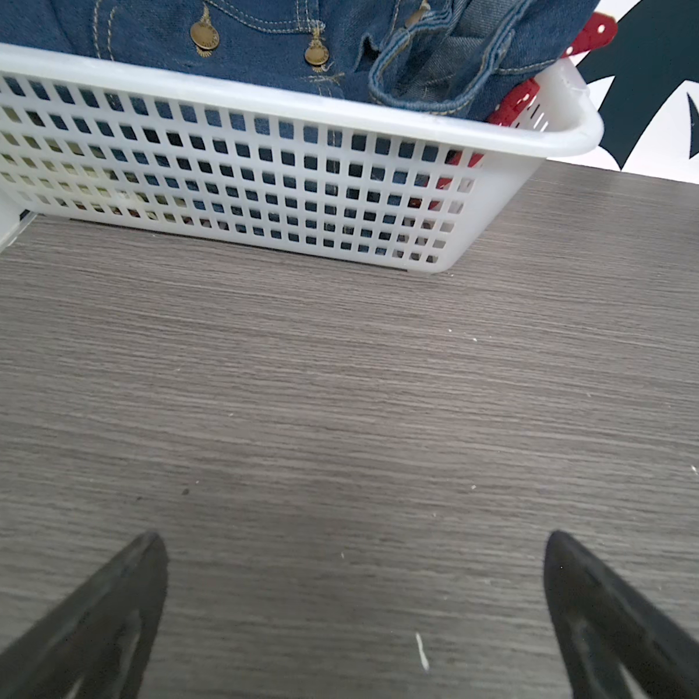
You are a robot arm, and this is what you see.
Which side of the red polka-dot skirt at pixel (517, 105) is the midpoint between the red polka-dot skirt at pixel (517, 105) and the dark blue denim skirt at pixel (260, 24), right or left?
left
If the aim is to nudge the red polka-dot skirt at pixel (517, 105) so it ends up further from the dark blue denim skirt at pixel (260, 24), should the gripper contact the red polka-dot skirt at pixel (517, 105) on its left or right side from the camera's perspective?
left
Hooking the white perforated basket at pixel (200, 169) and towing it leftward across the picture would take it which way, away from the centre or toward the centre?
away from the centre
